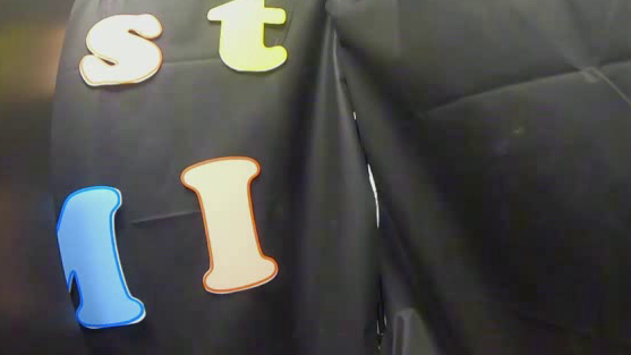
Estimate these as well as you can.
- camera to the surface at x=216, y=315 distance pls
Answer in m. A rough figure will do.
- 0.70 m
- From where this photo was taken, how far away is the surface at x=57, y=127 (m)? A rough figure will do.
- 0.61 m
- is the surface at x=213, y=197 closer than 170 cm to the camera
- yes
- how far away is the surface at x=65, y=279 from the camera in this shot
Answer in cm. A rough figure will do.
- 41 cm
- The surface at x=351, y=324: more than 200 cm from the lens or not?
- no
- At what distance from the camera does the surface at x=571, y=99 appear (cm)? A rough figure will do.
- 35 cm
